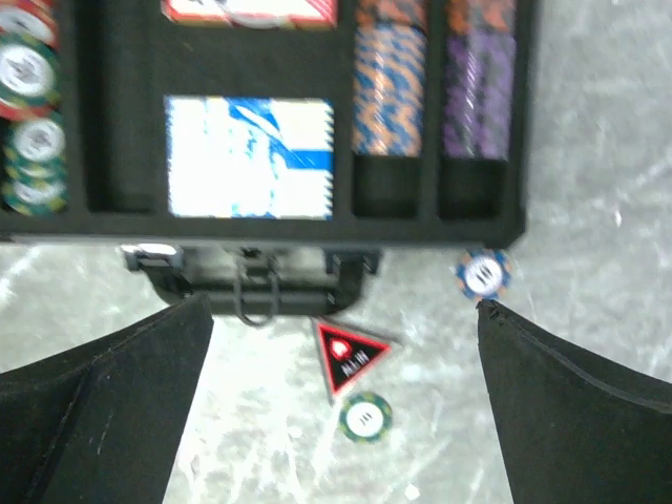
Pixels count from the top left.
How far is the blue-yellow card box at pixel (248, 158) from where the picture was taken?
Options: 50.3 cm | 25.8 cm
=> 25.8 cm
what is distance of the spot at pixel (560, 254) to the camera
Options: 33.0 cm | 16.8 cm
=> 33.0 cm
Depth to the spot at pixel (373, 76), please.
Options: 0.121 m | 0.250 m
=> 0.250 m
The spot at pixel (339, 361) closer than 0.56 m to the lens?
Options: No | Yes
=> Yes
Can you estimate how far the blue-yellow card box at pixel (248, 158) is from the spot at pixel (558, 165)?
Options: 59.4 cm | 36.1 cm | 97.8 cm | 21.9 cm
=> 21.9 cm
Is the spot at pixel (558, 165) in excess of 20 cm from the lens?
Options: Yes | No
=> Yes
